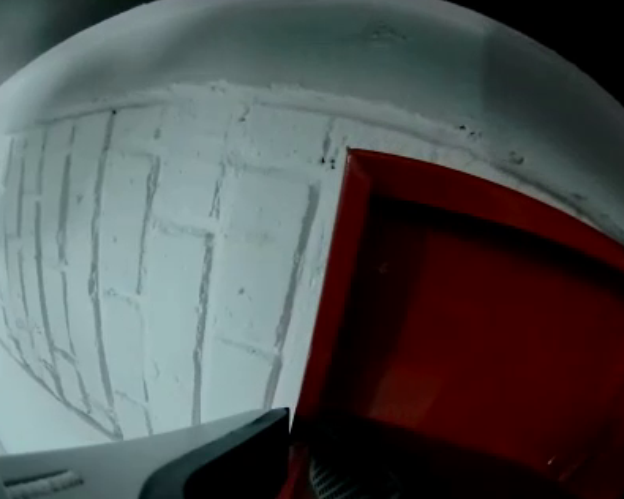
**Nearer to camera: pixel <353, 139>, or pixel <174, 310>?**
pixel <353, 139>

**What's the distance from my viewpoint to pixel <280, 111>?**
14.5 cm

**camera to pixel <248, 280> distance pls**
15.8 cm

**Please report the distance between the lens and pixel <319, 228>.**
14.8 cm

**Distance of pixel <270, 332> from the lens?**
15.9 cm

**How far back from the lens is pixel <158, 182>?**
16.3 cm

